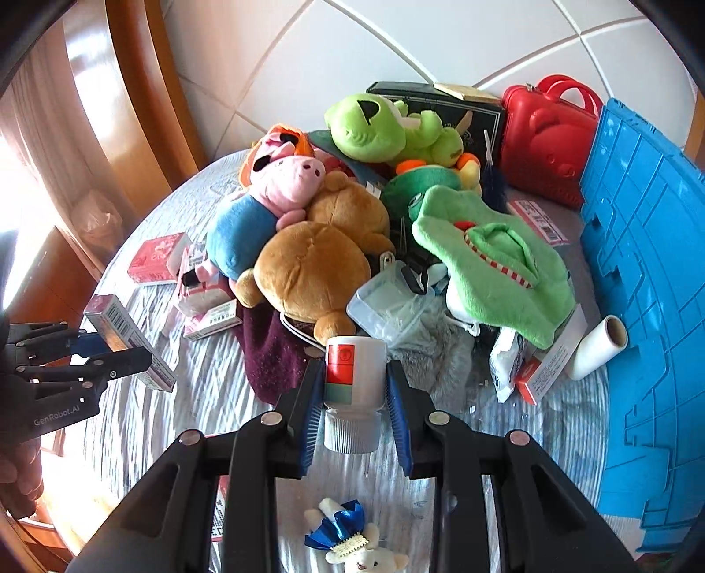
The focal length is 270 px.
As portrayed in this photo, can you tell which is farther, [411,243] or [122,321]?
[411,243]

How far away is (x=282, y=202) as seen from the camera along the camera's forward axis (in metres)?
0.30

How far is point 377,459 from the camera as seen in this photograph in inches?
10.01

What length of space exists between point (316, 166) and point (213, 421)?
0.33 metres

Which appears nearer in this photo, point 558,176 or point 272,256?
point 272,256

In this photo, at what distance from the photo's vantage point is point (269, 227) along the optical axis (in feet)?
0.99

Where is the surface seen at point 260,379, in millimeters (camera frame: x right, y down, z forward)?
(-104, 91, 288)

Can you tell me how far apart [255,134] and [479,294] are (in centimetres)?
79.4

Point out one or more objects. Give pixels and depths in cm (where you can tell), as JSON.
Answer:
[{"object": "white bottle", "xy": [355, 375], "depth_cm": 10.8}, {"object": "blue crate", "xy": [648, 287]}, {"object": "brown plush bear", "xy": [309, 269], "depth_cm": 25.7}, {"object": "blue bow", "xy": [353, 547]}, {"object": "white roll", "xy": [595, 348]}, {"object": "green frog", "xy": [384, 128], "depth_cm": 29.8}]

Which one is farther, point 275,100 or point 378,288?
point 275,100

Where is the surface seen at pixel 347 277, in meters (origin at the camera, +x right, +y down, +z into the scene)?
(-0.005, -0.022, 0.269)

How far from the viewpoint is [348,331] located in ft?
0.87

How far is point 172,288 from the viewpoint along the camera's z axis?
41.3 cm

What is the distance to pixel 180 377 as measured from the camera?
31.5 centimetres

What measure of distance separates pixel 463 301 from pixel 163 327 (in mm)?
428

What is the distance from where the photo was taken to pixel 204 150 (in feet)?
2.28

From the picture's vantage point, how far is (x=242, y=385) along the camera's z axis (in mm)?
310

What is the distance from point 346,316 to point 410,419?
189 millimetres
